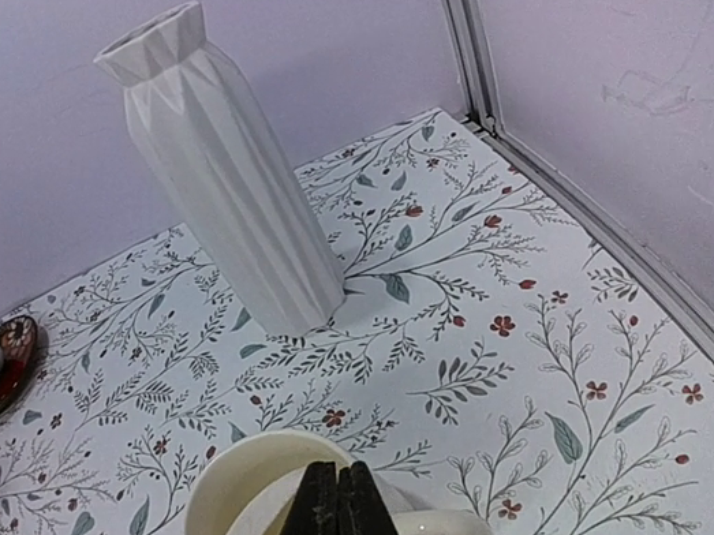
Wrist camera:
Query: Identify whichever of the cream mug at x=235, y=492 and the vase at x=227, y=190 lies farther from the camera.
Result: the vase
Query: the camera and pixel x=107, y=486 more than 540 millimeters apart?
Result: no
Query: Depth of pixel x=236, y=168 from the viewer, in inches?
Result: roughly 10.0 inches
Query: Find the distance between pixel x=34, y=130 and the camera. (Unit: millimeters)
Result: roughly 406 millimeters
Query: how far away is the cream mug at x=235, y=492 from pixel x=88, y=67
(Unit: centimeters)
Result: roughly 42.3 centimeters
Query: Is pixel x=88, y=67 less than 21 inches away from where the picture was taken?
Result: yes
